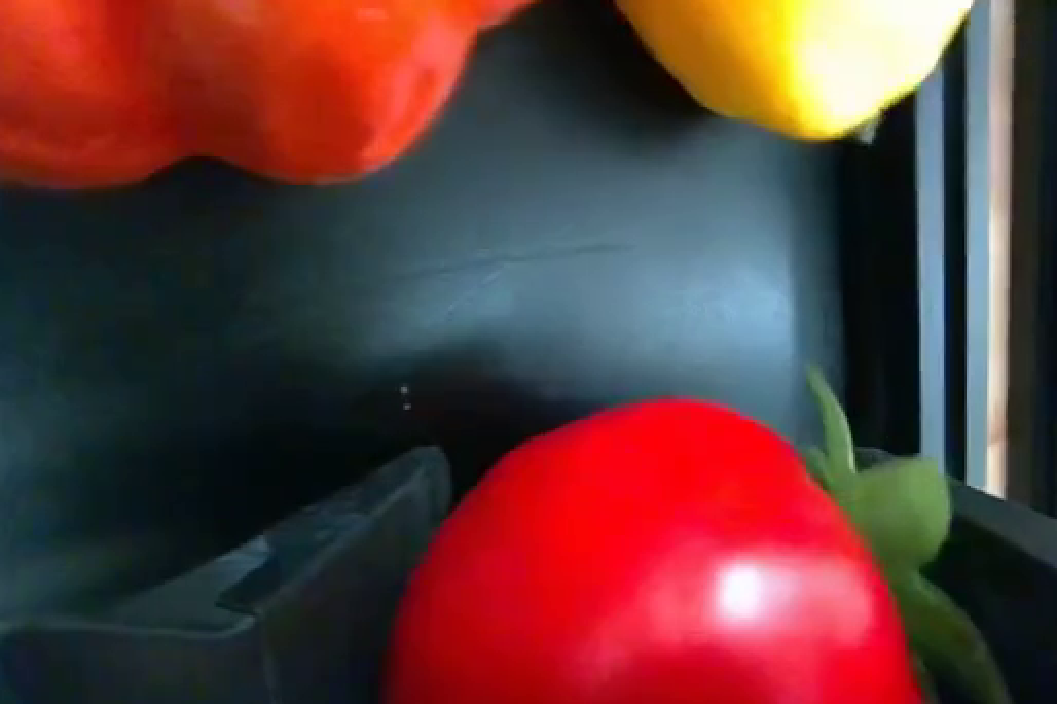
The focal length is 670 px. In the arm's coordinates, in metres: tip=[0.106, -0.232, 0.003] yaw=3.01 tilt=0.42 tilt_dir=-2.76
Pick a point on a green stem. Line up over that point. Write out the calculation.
Green stem: at (901, 515)
Spot straight below the gripper: (652, 477)
Gap right in the picture ~ 0.016 m
Gap up in the picture ~ 0.004 m
Picture right, in the arm's axes = (cos(yaw), sin(yaw)) = (cos(3.01), sin(3.01)) = (-0.991, 0.131)
Picture up, in the arm's axes = (-sin(yaw), cos(yaw)) = (-0.131, -0.991)
Move = gap right * picture right + gap up * picture up = 0.016 * (-0.991, 0.131) + 0.004 * (-0.131, -0.991) = (-0.016, -0.002) m
Target = tip + move = (0.106, -0.232) + (-0.016, -0.002) = (0.090, -0.234) m
Distance to move = sqrt((-0.016)**2 + (-0.002)**2) = 0.016 m
Lined up already (within 0.02 m)? 0.016 < 0.02, so yes
